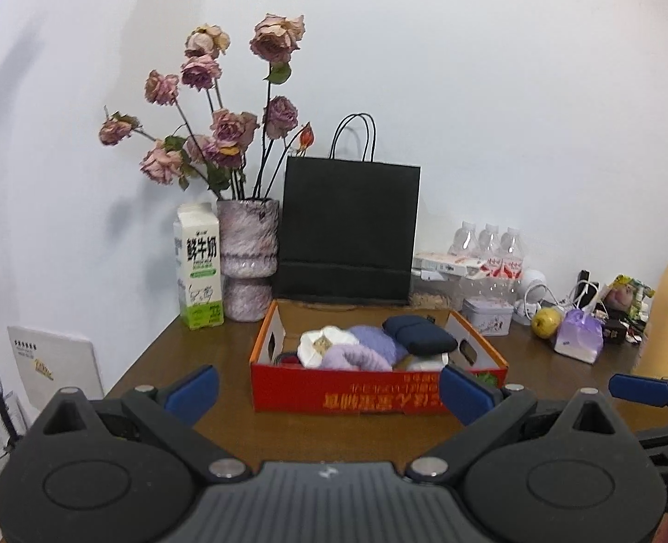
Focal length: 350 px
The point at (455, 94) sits 693 millimeters from the camera.
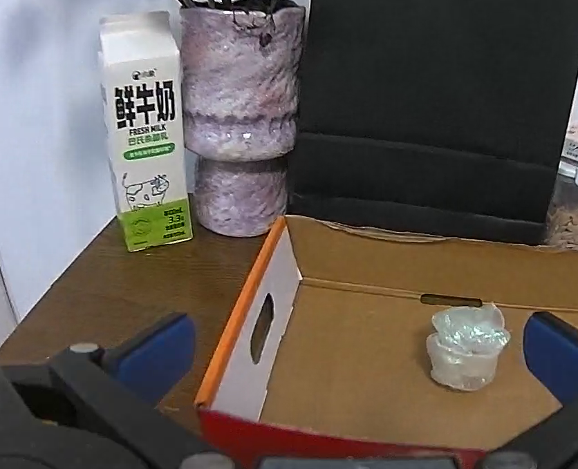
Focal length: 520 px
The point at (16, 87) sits 661 millimeters from the camera.
